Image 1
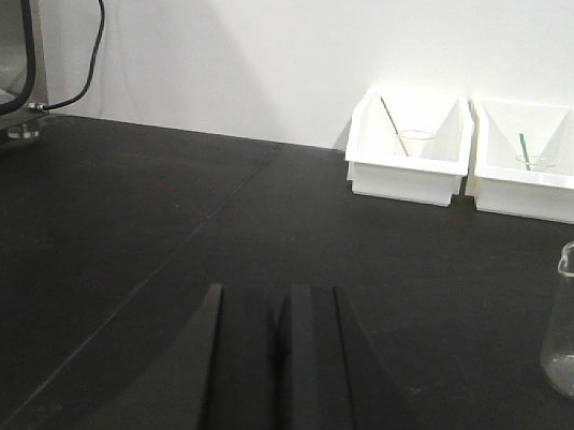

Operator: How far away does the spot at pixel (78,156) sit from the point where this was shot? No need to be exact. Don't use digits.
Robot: eighty-one centimetres
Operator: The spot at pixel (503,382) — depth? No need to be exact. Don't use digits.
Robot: thirty-nine centimetres
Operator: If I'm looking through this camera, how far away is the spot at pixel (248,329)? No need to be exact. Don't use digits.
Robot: ten centimetres
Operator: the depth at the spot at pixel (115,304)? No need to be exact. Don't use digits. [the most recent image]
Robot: forty-six centimetres
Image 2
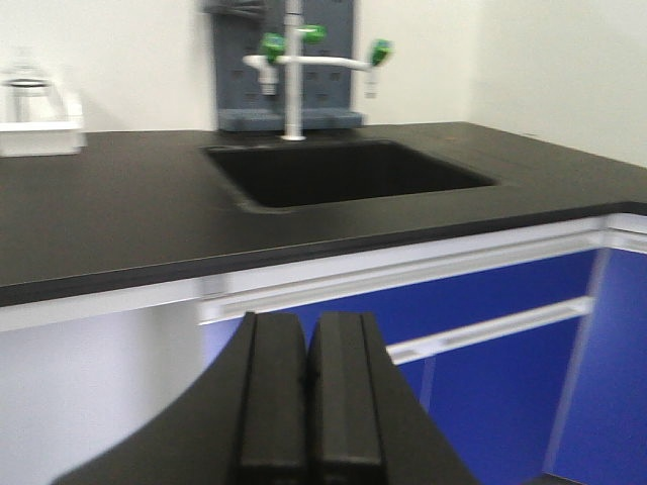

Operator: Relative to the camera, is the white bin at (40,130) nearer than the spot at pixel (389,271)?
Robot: no
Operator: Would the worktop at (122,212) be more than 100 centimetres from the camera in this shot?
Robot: no
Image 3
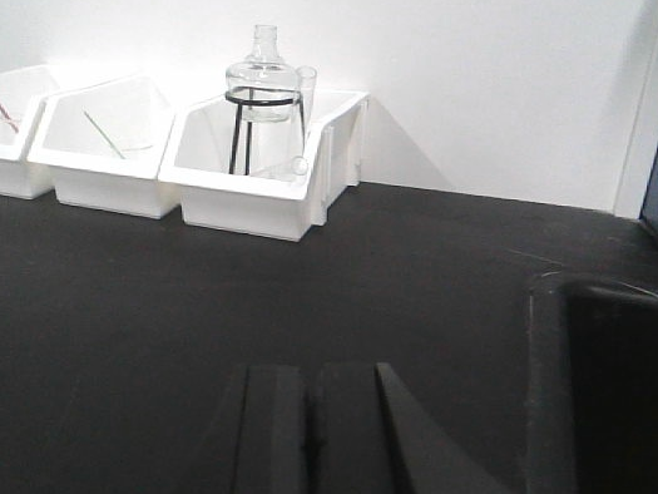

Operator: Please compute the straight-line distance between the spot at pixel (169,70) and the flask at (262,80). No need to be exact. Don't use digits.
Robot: twenty-five centimetres
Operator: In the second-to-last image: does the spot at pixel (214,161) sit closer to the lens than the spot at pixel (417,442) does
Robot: no
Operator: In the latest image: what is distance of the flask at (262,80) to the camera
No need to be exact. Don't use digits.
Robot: sixty-one centimetres
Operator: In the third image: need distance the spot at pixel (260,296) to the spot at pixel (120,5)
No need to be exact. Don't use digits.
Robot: forty-nine centimetres
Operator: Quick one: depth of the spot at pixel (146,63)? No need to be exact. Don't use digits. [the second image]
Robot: one hundred seventeen centimetres
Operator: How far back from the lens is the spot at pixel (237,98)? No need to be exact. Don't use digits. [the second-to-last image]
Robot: one hundred twenty-six centimetres
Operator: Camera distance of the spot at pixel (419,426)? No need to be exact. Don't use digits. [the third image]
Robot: nine centimetres
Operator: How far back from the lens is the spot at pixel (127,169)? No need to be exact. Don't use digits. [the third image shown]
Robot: sixty-two centimetres
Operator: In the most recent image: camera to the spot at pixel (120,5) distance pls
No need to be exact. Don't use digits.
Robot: seventy-nine centimetres
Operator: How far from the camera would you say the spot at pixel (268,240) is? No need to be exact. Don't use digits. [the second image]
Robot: sixty-five centimetres
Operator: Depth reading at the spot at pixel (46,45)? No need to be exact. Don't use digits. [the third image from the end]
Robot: ninety-seven centimetres
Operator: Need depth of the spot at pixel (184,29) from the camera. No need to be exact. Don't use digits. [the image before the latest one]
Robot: one hundred eighteen centimetres
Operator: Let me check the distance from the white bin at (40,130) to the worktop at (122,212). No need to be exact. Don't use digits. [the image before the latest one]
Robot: thirty-five centimetres
